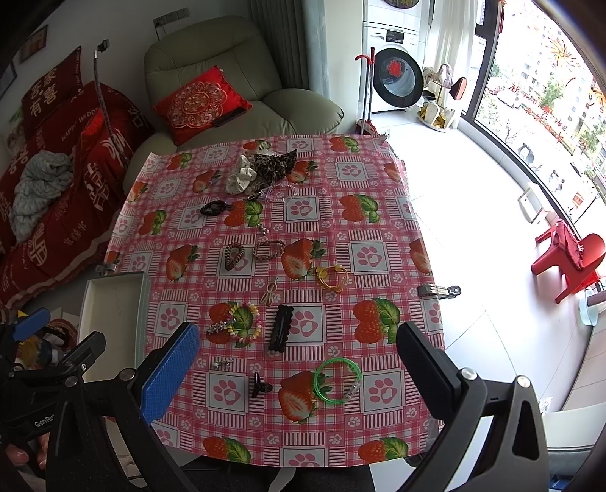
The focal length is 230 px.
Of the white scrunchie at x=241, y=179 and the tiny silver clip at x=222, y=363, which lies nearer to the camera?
tiny silver clip
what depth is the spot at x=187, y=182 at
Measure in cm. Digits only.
57.5
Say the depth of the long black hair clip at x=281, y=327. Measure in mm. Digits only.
369
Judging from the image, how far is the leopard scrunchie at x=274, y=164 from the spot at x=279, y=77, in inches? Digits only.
40.8
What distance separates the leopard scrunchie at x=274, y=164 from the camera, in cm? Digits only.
52.2
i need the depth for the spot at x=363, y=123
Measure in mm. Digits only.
1297
